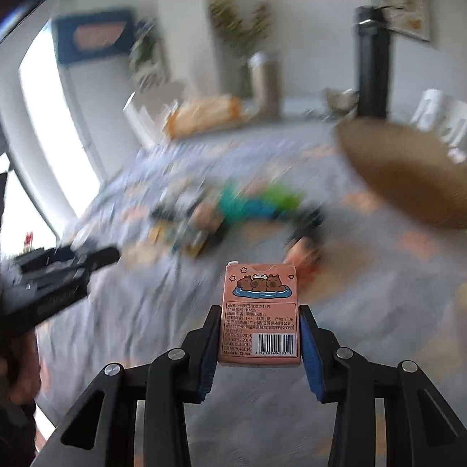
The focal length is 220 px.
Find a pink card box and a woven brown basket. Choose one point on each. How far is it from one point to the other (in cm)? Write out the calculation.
Pink card box: pixel (260, 316), depth ≈ 10.5 cm
Woven brown basket: pixel (416, 176), depth ≈ 27.3 cm
Difference across the image ≈ 30.0 cm
Depth difference = 27.3 − 10.5 = 16.8 cm
Straight-line distance = √(difference across the image² + depth difference²) = √(30.0² + 16.8²) = 34.4 cm
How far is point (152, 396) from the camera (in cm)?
5.1
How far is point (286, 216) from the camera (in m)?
0.233
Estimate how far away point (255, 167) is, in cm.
33.3
